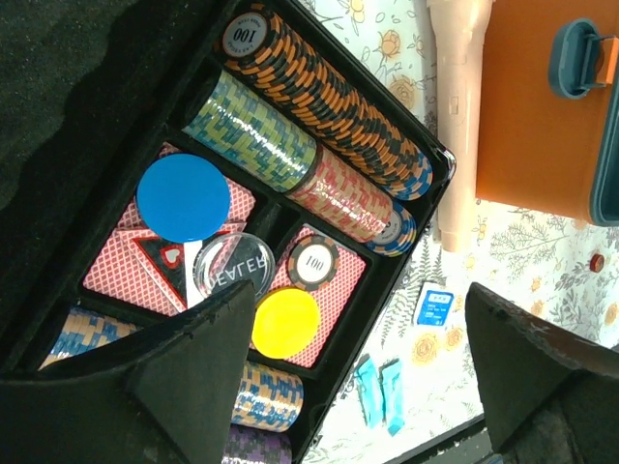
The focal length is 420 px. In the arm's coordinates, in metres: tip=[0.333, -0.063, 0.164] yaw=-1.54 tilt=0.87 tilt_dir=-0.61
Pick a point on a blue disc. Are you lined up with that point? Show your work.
Blue disc: at (182, 193)
Spot straight below the gripper: (233, 227)
Error right in the picture ≈ -0.029 m
Error up in the picture ≈ 0.023 m
Picture right, in the arm's axes = (cos(yaw), sin(yaw)) = (cos(-1.54), sin(-1.54)) = (0.031, -1.000)
Picture up, in the arm's axes = (-sin(yaw), cos(yaw)) = (1.000, 0.031)
Move = error right × picture right + error up × picture up = -0.029 × (0.031, -1.000) + 0.023 × (1.000, 0.031) = (0.022, 0.030) m
Target = tip + move = (0.333, -0.063) + (0.022, 0.030) = (0.355, -0.033) m
Distance to move = √(0.022² + 0.030²) = 0.037 m
Lined up (within 0.02 m)? 0.037 ≥ 0.02, so no
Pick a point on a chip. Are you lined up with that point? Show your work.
Chip: at (313, 261)
Spot straight below the gripper: (233, 227)
Error right in the picture ≈ 0.052 m
Error up in the picture ≈ -0.030 m
Picture right, in the arm's axes = (cos(yaw), sin(yaw)) = (cos(-1.54), sin(-1.54)) = (0.031, -1.000)
Picture up, in the arm's axes = (-sin(yaw), cos(yaw)) = (1.000, 0.031)
Move = error right × picture right + error up × picture up = 0.052 × (0.031, -1.000) + (-0.030) × (1.000, 0.031) = (-0.028, -0.053) m
Target = tip + move = (0.333, -0.063) + (-0.028, -0.053) = (0.305, -0.116) m
Distance to move = √((-0.028)² + (-0.053)²) = 0.060 m
Lined up (within 0.02 m)? 0.060 ≥ 0.02, so no
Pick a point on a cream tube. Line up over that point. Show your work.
Cream tube: at (456, 82)
Spot straight below the gripper: (233, 227)
Error right in the picture ≈ 0.173 m
Error up in the picture ≈ 0.097 m
Picture right, in the arm's axes = (cos(yaw), sin(yaw)) = (cos(-1.54), sin(-1.54)) = (0.031, -1.000)
Picture up, in the arm's axes = (-sin(yaw), cos(yaw)) = (1.000, 0.031)
Move = error right × picture right + error up × picture up = 0.173 × (0.031, -1.000) + 0.097 × (1.000, 0.031) = (0.102, -0.170) m
Target = tip + move = (0.333, -0.063) + (0.102, -0.170) = (0.435, -0.233) m
Distance to move = √(0.102² + (-0.170)²) = 0.198 m
Lined up before the move (within 0.02 m)? 0.198 ≥ 0.02, so no
